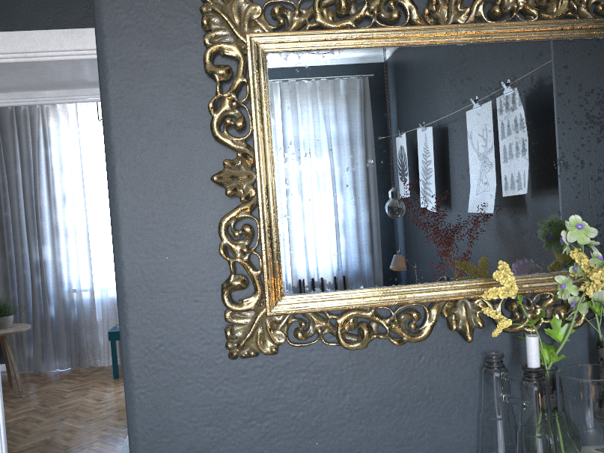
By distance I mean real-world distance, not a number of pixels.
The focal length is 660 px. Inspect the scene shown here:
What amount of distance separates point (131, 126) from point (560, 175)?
95 cm

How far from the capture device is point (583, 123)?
58.0 inches

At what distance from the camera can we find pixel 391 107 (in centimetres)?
144

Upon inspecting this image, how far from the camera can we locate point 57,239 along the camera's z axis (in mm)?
6985

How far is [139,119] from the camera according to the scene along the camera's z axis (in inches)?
55.7

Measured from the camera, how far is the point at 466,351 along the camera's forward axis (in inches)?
58.7

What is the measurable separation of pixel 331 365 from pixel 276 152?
0.48 metres

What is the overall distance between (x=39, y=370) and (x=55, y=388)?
33.3 inches

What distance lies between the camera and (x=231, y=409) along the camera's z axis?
145 centimetres

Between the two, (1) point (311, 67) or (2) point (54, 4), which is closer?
(1) point (311, 67)

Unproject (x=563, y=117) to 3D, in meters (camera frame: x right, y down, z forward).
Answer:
(0.59, -0.24, 1.47)

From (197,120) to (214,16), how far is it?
22cm

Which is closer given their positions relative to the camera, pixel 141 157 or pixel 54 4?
pixel 141 157

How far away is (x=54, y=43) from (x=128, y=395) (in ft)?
5.10

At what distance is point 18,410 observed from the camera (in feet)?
18.5

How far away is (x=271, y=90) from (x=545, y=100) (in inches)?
24.0

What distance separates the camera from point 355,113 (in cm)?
143

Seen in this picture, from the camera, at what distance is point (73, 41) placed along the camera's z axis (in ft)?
8.08

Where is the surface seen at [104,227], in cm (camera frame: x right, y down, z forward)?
(-207, 1, 700)

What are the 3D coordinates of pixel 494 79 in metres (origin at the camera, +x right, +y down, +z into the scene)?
(0.42, -0.32, 1.45)
